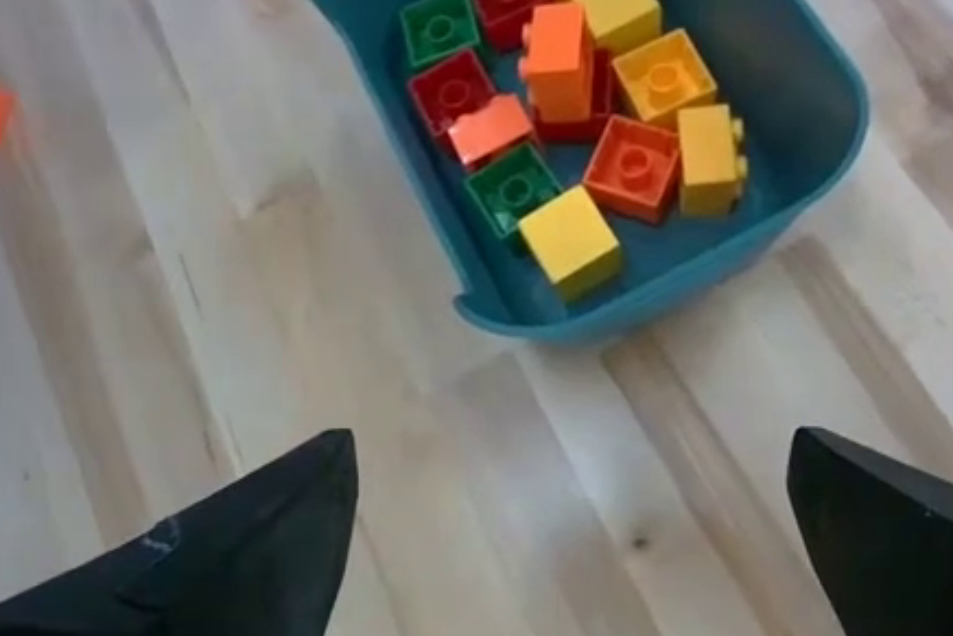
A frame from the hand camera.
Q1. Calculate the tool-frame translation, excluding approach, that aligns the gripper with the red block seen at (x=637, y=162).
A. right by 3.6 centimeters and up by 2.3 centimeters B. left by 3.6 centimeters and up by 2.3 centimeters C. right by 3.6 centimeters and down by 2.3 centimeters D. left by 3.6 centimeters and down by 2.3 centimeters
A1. A.

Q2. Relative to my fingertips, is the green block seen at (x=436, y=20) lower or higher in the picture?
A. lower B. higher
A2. B.

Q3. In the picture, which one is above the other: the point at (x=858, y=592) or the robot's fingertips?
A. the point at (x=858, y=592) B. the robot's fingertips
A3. B.

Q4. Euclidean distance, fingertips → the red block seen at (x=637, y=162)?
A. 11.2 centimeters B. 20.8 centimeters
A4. B.

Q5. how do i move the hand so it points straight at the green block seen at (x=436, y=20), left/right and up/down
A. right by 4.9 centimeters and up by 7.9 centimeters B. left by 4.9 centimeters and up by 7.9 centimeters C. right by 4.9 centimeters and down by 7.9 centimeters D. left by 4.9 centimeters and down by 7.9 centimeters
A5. B.

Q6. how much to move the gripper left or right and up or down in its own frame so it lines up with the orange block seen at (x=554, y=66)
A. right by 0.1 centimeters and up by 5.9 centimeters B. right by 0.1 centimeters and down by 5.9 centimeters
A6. A.

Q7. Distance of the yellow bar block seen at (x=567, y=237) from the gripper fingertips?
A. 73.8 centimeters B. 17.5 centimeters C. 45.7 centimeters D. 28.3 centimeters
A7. B.

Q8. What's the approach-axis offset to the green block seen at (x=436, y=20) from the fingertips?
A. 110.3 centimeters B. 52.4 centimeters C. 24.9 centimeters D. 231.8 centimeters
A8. C.

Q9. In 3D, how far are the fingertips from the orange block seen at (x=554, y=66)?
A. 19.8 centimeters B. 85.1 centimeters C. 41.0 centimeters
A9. A.

